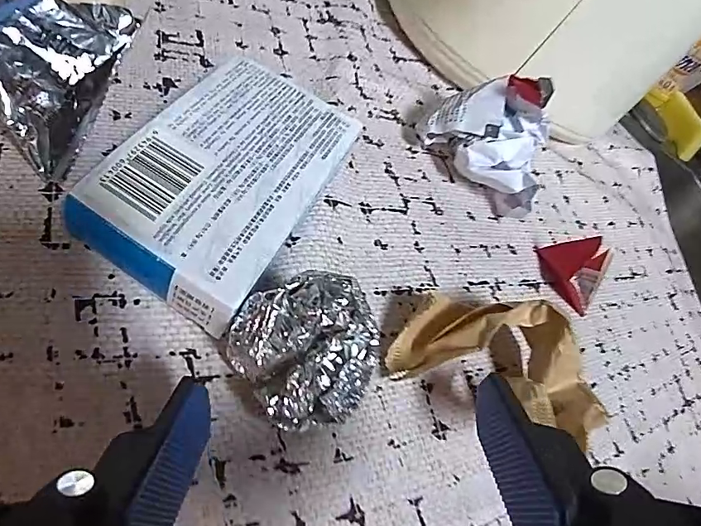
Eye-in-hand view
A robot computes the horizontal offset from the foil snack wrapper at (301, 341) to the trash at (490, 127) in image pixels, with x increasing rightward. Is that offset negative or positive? positive
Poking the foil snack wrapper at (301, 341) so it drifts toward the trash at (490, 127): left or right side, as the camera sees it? left
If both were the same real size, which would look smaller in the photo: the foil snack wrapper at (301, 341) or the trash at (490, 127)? the trash
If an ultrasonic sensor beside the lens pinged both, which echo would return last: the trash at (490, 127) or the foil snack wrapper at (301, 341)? the trash
